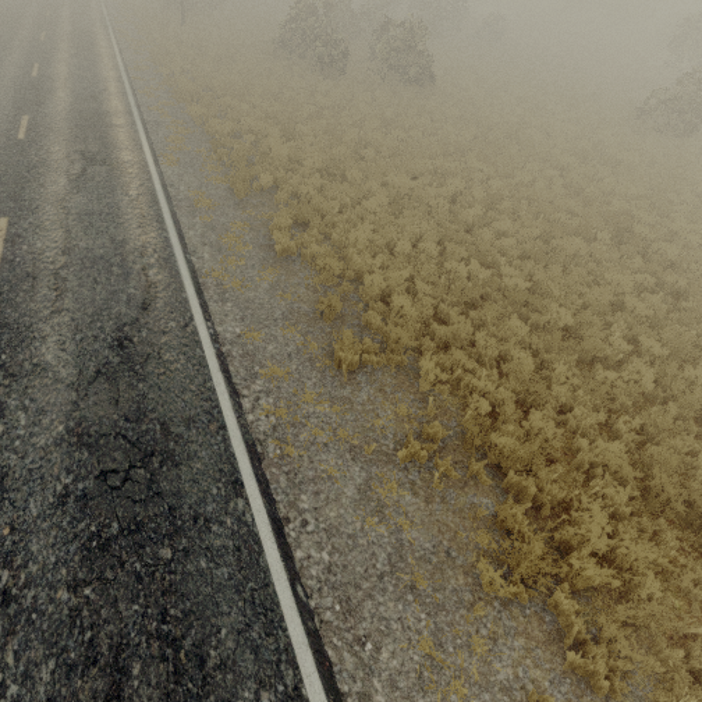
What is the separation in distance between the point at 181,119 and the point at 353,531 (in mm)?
16738

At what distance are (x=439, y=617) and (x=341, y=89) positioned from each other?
2213cm

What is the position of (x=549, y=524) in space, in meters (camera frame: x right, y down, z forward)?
(2.76, 2.40, 6.75)

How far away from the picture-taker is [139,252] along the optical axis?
955 centimetres

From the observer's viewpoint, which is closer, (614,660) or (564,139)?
(614,660)

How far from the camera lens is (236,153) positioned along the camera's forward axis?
13628 millimetres

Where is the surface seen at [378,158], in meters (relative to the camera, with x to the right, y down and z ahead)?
(0.93, -6.92, 15.53)

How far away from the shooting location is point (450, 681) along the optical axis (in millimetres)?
5272

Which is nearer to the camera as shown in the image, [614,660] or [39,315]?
[614,660]

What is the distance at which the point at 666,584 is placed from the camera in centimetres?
639

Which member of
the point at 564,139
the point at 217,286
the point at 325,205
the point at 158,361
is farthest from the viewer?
the point at 564,139

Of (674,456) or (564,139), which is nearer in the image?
(674,456)

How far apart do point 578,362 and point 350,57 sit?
25.7 metres

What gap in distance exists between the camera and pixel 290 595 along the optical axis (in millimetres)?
5419

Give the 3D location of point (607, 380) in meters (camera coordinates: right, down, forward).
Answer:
(4.75, 0.51, 8.83)

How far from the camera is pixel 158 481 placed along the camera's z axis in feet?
19.7

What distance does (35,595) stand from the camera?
4842 mm

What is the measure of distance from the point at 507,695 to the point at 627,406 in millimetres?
5565

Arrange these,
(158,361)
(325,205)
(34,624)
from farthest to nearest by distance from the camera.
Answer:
(325,205)
(158,361)
(34,624)

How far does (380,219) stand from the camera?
39.4 ft

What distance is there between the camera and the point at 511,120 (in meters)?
20.6
